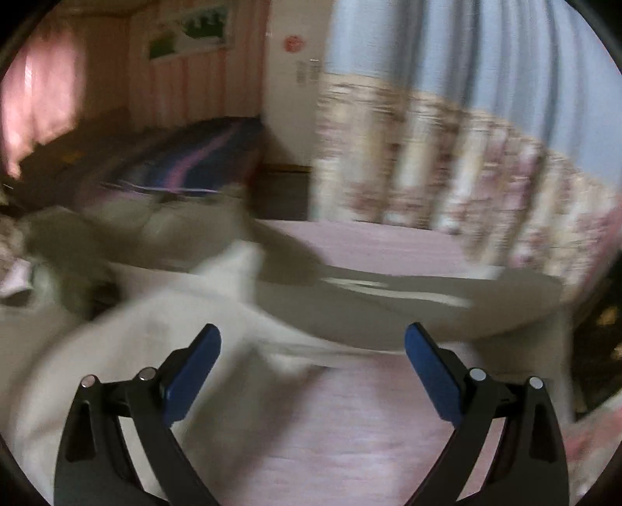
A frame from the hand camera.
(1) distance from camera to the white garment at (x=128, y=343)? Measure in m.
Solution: Approx. 0.149 m
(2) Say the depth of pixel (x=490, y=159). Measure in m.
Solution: Approx. 0.300 m
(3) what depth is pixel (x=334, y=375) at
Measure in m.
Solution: Approx. 0.192 m
